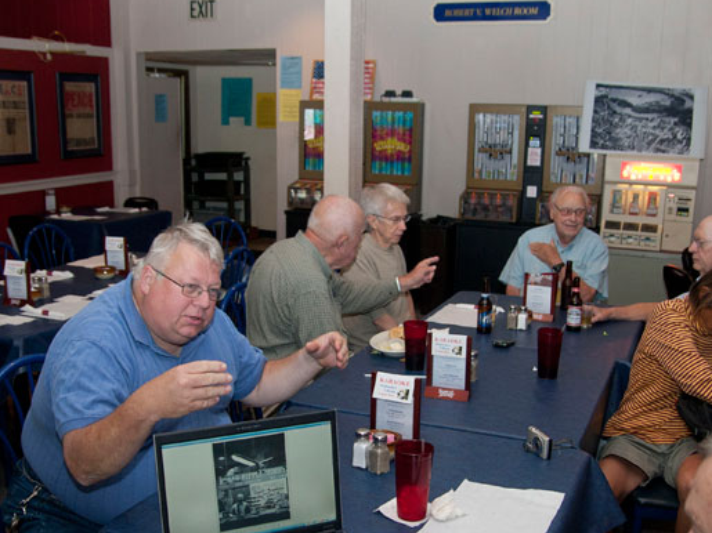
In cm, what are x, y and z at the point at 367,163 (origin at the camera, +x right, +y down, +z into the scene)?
(11, -97, 730)

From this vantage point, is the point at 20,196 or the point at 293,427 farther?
the point at 20,196

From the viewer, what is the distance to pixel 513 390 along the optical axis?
2.63m

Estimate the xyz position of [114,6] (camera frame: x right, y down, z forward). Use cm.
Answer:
(-255, -274, 834)

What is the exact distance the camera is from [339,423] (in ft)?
7.35

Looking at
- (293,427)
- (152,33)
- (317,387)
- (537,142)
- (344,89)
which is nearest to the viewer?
(293,427)

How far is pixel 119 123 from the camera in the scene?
8.62 meters

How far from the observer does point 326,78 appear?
15.7 feet

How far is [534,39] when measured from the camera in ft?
22.6

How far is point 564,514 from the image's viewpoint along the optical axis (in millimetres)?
1747

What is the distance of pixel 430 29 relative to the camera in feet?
23.7

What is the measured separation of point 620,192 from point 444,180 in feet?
5.76

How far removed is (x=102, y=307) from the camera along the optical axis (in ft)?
6.38

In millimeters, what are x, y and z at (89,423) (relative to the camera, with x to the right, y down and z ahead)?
(-595, 351, 1714)

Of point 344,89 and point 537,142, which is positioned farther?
point 537,142

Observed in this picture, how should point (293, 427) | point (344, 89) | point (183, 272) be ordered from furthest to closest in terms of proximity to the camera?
point (344, 89) > point (183, 272) > point (293, 427)

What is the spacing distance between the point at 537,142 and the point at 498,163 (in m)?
0.38

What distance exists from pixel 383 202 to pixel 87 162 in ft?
17.4

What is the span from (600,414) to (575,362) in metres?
0.25

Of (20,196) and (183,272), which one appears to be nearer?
(183,272)

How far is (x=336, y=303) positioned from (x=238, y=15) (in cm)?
539

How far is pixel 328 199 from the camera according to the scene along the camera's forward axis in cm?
333

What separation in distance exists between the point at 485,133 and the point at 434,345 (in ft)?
14.9
